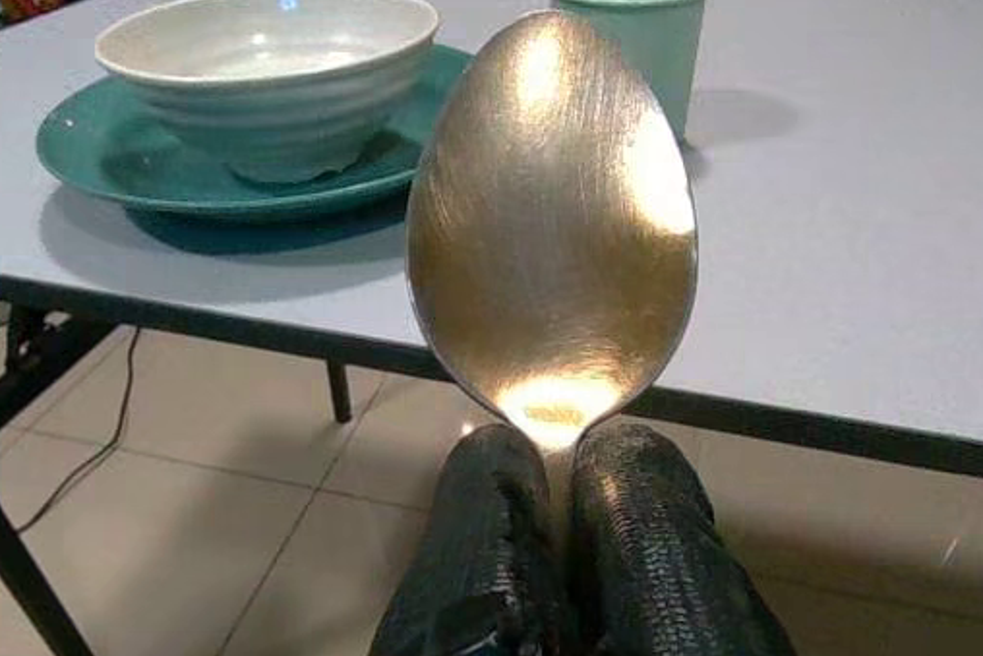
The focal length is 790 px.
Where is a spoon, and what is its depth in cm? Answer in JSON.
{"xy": [550, 211], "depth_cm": 11.2}
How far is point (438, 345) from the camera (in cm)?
11.0
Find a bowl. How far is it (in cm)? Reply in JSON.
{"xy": [289, 91], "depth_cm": 30.8}
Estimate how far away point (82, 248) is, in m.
0.34
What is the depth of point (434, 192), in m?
0.11
